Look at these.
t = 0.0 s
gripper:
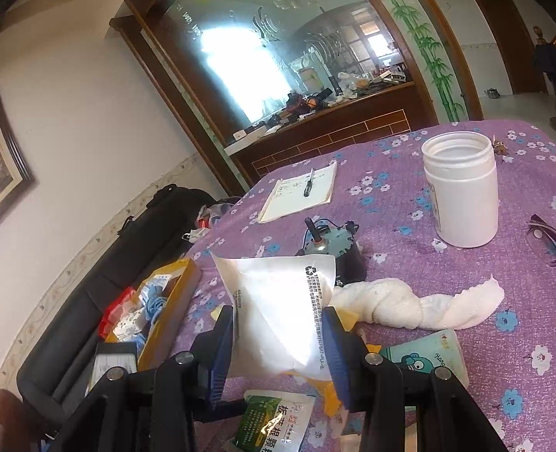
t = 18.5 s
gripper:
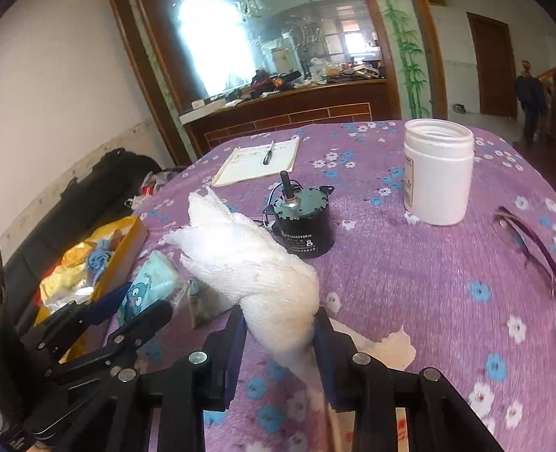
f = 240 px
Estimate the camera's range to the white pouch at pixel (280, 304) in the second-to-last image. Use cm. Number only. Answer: 11.3
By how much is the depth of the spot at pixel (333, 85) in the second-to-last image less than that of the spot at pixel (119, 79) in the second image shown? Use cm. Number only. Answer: 18.0
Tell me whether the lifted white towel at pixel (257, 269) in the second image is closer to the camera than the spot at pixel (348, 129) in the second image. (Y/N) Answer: Y.
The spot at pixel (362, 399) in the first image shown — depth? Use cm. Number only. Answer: 5.7
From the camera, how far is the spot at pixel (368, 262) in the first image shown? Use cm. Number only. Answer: 27.1
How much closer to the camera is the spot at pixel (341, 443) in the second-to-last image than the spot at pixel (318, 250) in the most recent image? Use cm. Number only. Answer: 13.2
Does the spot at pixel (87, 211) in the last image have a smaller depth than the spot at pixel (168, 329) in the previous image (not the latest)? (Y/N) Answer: N.
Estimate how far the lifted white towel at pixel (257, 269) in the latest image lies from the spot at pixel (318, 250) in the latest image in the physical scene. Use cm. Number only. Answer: 15.0
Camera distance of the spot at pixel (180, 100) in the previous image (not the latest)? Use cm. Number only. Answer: 155.0
